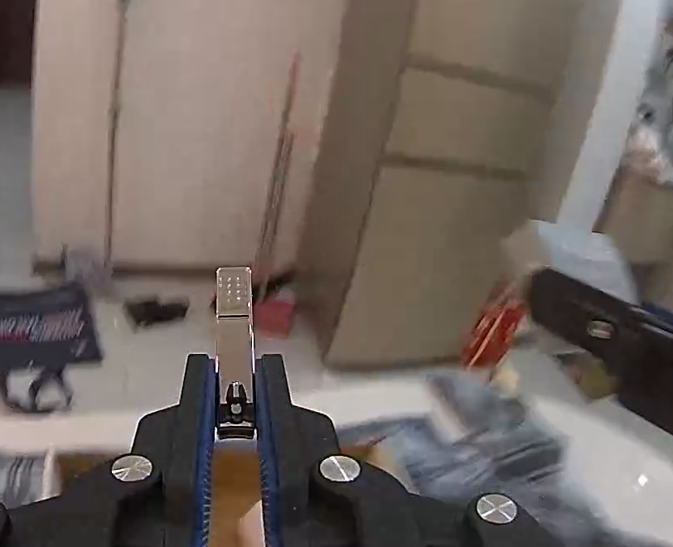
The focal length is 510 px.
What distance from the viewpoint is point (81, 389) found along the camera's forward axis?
4.082 ft

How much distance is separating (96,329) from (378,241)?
89.6 centimetres

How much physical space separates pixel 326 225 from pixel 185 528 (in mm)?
1551

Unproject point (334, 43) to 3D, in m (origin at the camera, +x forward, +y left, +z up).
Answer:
(1.508, -0.015, 0.725)

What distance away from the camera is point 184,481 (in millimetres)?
74

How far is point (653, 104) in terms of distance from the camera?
210.4 centimetres

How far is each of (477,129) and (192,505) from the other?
1.34 m

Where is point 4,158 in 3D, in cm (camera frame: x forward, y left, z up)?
(227.7, 177.4, 61.3)

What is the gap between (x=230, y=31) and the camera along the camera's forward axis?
138.4 centimetres

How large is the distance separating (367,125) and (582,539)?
3.859 ft

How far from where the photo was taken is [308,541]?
67 millimetres

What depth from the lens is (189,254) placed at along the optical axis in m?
1.75

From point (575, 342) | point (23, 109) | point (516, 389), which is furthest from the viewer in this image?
point (23, 109)

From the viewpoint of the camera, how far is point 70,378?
125.8cm

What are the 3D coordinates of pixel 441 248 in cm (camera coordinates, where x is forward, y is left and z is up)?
(146.7, -30.7, 7.0)

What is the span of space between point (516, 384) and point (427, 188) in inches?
33.93

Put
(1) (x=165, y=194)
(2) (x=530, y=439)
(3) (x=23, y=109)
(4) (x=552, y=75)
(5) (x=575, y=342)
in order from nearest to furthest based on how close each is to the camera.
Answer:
(5) (x=575, y=342) → (2) (x=530, y=439) → (4) (x=552, y=75) → (1) (x=165, y=194) → (3) (x=23, y=109)

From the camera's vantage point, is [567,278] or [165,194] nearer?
[567,278]

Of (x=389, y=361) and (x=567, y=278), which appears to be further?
(x=389, y=361)

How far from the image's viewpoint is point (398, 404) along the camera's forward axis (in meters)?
0.49

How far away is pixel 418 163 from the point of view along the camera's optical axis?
50.65 inches

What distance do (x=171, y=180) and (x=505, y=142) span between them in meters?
1.04

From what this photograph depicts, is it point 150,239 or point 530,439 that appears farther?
point 150,239
